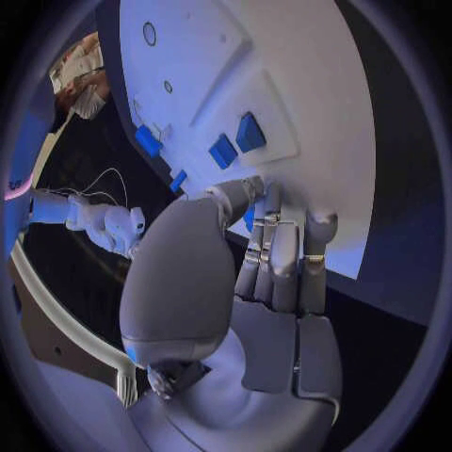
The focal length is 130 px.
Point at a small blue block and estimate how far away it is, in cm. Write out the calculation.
Pixel: (250, 137)
Edge pixels: (241, 120), (255, 148)
Apparent size = √((255 - 241)² + (148 - 120)²) = 31 px
True size ≈ 2.0 cm
Depth = focal length · true size / apparent size = 130 · 2.0 / 31 = 8.4 cm
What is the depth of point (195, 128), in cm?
13.5
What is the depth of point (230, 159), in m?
0.114
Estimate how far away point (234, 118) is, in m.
0.089
